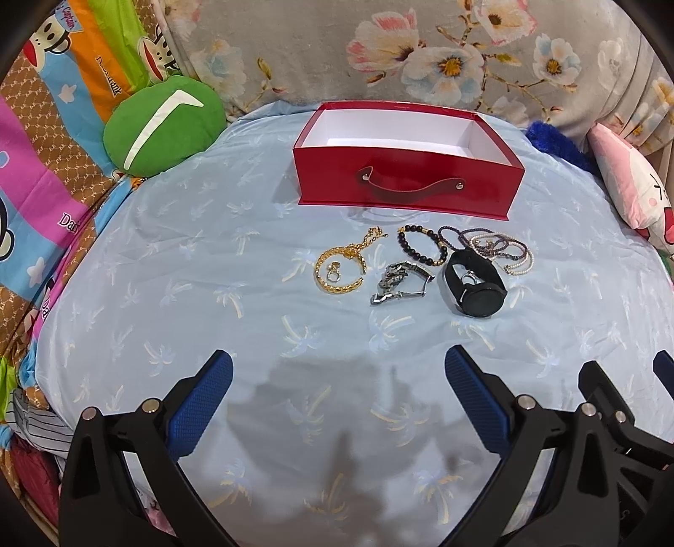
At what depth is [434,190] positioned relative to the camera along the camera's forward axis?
1.007ft

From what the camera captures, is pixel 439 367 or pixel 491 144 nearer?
pixel 439 367

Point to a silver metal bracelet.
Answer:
(400, 284)

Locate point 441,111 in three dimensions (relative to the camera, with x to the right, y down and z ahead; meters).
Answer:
(0.214, -0.330, 0.423)

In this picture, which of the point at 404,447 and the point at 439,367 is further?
the point at 439,367

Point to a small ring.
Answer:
(332, 269)

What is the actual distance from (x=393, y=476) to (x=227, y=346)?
19.9cm

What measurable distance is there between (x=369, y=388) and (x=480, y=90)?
2.441 ft

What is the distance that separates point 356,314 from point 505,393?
7.60 inches

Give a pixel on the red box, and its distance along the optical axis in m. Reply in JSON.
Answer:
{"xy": [404, 177], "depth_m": 0.317}

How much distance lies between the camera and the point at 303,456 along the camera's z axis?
6.92 inches

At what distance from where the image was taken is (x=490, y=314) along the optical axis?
0.774ft

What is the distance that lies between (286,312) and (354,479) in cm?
17.6

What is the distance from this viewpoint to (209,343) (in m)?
0.244

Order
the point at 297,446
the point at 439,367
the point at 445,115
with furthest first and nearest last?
1. the point at 445,115
2. the point at 439,367
3. the point at 297,446

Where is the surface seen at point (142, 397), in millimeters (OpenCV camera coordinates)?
(-214, 137, 201)

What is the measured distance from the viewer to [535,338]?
0.217 meters

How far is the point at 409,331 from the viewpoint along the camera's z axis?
24.1 centimetres

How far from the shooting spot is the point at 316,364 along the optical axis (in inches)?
8.97

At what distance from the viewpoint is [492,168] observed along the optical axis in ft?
0.902
